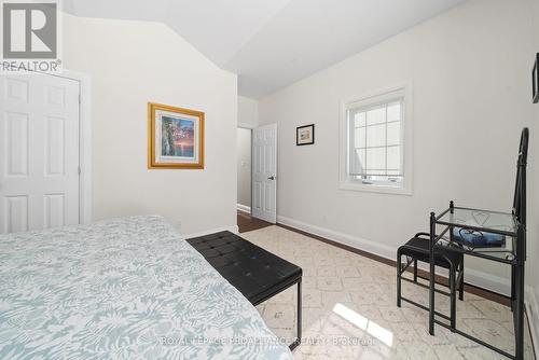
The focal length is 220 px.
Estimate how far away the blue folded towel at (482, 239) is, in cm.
128.9
